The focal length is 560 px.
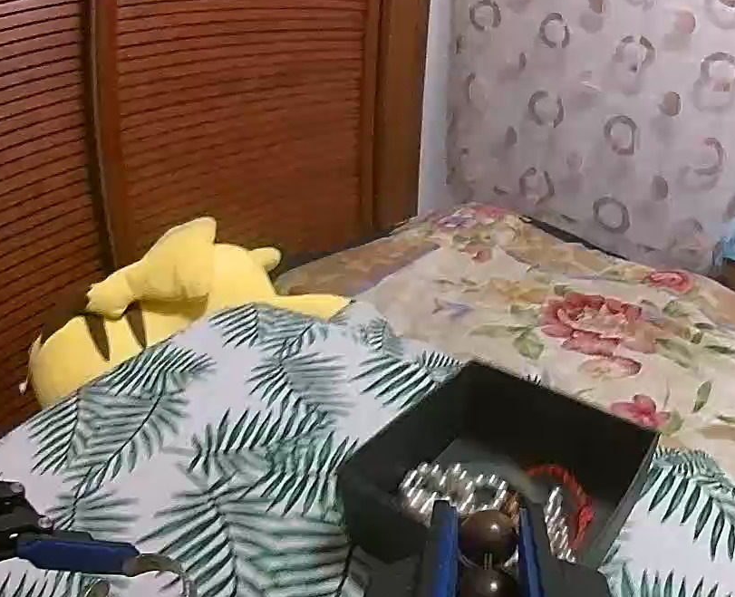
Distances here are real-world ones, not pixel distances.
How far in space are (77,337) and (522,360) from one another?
0.737m

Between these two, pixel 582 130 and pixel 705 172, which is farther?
pixel 582 130

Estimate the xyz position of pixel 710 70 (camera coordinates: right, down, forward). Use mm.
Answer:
(1130, -860, 1576)

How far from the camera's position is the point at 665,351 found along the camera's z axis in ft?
3.229

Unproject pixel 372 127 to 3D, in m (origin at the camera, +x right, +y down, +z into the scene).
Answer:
(-0.002, -0.448, 1.419)

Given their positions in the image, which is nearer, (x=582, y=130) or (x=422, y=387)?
(x=422, y=387)

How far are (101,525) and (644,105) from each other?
6.764 feet

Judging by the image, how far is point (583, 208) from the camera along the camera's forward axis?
208.1cm

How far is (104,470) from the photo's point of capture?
1.172ft

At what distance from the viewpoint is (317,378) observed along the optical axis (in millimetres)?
443

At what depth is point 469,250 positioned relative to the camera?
1.376 meters

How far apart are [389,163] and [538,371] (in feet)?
2.758

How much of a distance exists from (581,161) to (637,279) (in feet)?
3.010

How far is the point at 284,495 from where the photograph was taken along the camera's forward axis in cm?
33.1

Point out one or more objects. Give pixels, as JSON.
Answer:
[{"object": "box", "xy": [391, 487]}, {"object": "dark wooden bead bracelet", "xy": [485, 592]}]

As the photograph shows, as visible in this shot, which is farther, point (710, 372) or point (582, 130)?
point (582, 130)

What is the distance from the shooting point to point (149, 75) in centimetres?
92.6

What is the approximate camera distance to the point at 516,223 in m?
1.511
